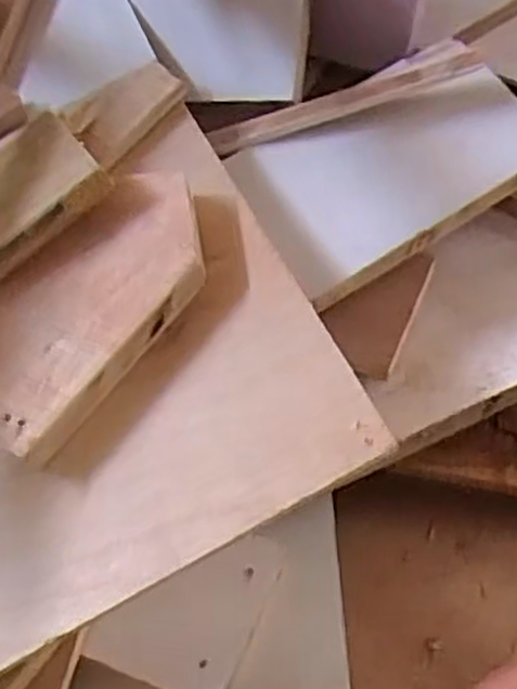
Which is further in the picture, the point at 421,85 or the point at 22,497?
the point at 421,85

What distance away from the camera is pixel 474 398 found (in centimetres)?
40.5

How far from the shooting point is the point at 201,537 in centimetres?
32.9

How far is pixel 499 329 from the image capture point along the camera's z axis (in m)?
0.428

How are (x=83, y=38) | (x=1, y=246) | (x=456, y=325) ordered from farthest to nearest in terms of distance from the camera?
(x=83, y=38), (x=456, y=325), (x=1, y=246)

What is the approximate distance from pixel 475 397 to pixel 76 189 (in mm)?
218

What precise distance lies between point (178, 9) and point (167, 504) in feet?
0.954

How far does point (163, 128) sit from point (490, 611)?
301mm

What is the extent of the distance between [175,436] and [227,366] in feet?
0.127

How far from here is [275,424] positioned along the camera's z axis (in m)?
0.344

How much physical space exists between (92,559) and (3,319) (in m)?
0.116

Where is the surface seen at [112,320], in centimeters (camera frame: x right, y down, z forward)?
(-6.5, -1.1, 36.4)

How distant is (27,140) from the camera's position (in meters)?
0.408

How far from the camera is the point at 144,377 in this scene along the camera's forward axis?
358mm

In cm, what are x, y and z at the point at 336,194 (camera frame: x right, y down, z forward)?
(4.2, -8.0, 43.4)

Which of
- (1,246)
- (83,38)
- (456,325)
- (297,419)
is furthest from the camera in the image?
(83,38)

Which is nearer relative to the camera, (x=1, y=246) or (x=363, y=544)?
(x=1, y=246)

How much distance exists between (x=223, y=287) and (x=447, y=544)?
0.186 metres

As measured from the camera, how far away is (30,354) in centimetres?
36.5

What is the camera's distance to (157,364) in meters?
0.361

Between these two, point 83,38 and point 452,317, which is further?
point 83,38

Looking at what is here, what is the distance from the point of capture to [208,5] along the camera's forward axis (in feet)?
1.518

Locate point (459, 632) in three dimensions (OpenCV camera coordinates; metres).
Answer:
(0.103, 0.147, 0.409)
